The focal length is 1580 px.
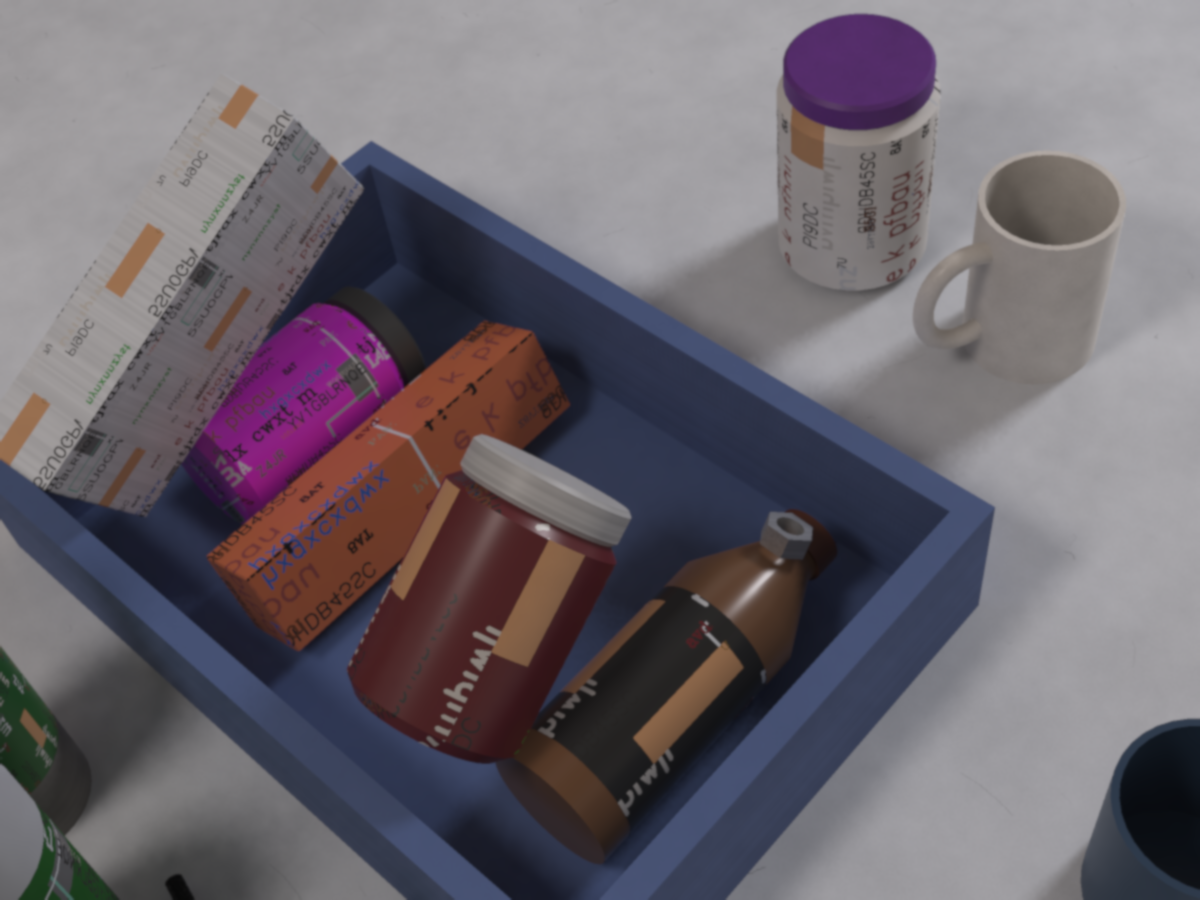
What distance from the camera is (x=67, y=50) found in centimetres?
102.0

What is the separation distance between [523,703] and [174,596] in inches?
9.23

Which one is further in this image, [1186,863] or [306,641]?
[306,641]

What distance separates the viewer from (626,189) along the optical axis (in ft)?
2.912

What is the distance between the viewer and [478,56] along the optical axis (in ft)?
3.196

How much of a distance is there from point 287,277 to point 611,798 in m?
0.274

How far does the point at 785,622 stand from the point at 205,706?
253 mm

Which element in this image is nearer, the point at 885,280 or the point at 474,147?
the point at 885,280

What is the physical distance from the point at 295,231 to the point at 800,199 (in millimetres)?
253

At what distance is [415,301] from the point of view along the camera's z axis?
2.775ft

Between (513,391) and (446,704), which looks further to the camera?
(513,391)

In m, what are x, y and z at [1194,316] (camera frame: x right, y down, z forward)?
(0.298, -0.067, 0.790)

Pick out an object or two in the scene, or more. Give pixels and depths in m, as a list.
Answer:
- jar (487, 603): 0.570 m

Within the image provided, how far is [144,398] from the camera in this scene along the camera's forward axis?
2.149ft

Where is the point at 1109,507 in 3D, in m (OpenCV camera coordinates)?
(0.235, 0.026, 0.725)

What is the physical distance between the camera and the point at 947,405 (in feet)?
2.529

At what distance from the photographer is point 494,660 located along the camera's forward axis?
57.3cm

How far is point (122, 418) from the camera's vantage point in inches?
25.54
